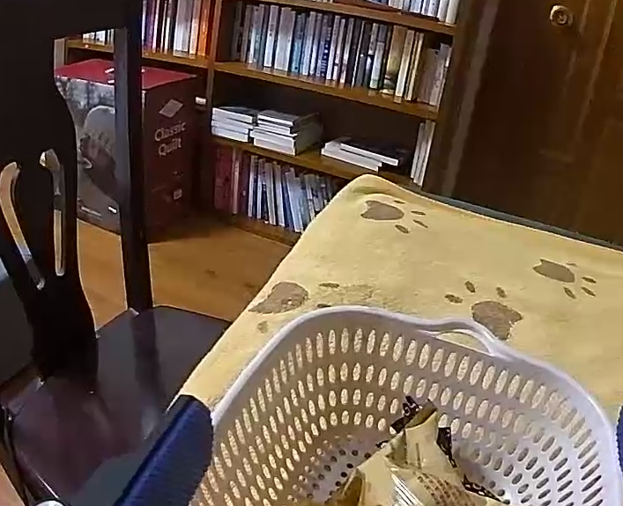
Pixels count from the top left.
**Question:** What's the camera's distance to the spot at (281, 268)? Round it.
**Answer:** Approx. 42 centimetres.

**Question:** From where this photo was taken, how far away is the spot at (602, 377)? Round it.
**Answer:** Approx. 35 centimetres.

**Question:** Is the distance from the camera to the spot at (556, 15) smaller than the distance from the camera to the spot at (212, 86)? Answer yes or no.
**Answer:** Yes.

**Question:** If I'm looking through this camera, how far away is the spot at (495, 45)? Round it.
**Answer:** Approx. 158 centimetres.

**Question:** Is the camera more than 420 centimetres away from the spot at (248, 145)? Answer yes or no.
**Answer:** No.

